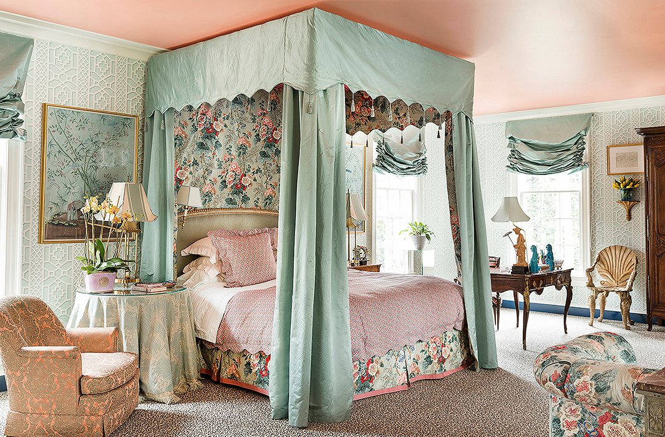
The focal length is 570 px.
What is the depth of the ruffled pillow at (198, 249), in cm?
498.0
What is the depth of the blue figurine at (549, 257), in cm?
613.3
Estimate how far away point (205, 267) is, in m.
4.863
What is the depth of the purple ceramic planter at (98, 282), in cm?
402.3
